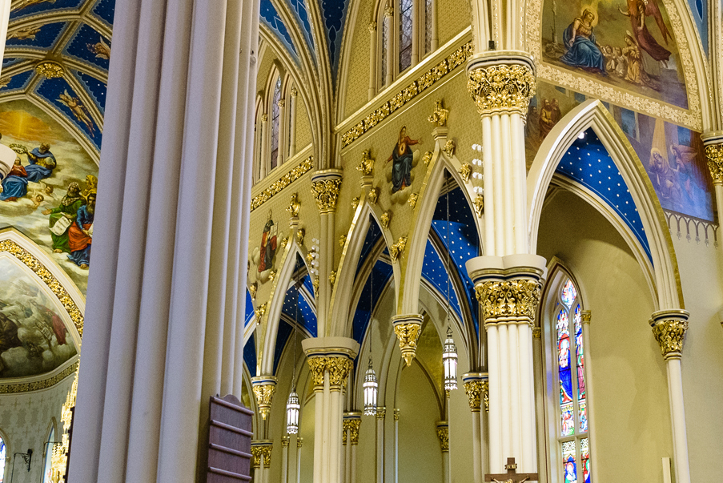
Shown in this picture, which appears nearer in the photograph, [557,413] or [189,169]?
[189,169]

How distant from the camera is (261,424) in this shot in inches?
926

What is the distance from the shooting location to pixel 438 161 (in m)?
16.0

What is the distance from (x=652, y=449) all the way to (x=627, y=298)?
93.5 inches

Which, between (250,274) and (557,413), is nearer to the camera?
(557,413)

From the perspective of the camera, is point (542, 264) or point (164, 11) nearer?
point (164, 11)

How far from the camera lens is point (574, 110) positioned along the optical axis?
16.0 meters

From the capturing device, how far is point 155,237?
553 centimetres

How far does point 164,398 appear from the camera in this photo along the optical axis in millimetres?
5266

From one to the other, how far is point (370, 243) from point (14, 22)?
789 centimetres

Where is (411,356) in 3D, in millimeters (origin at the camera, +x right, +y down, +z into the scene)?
(747, 1686, 16562)

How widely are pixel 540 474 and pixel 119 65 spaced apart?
1246cm

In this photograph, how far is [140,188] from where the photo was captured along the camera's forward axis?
18.6 ft

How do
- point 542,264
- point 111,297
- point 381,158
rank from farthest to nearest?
point 381,158 > point 542,264 > point 111,297

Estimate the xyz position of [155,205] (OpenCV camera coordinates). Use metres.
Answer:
(-1.00, -0.18, 5.61)

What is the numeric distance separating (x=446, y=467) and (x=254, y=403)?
430cm

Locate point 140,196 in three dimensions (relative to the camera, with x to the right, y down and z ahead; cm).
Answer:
(-109, -22, 565)

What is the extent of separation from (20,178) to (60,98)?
2.41m

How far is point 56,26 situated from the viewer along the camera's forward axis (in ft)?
71.9

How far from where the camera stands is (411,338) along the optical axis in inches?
640

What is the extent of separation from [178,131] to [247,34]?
74cm

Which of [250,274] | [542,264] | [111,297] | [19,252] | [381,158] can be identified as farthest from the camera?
[19,252]

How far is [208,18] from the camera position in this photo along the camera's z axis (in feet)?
19.5
